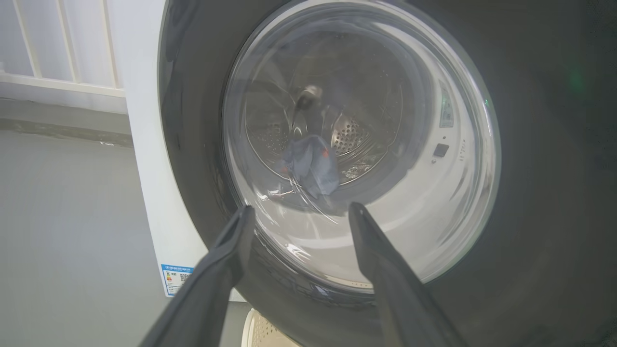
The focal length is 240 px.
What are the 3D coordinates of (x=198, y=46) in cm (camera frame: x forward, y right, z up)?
(26.6, -12.8, 14.2)

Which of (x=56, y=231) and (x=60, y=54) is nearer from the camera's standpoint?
(x=56, y=231)

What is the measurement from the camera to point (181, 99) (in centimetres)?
28.9

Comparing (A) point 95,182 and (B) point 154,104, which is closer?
(B) point 154,104

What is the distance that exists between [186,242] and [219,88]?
0.995 feet

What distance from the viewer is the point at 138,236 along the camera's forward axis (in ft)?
2.106

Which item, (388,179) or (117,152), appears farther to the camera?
(117,152)

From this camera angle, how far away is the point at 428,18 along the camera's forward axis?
0.273 meters

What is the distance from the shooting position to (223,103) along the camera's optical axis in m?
0.307

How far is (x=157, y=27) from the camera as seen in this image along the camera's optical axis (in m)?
0.266

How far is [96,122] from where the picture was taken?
3.168 feet

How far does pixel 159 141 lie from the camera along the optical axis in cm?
34.2

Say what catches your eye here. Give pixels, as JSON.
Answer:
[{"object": "washing machine door", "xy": [367, 145]}]

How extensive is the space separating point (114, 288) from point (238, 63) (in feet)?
1.934

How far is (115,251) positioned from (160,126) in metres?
0.487

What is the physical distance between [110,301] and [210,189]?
0.417 meters

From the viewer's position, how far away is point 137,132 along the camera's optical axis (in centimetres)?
33.6

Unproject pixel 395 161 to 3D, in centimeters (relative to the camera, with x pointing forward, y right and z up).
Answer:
(41.8, 15.5, 1.2)
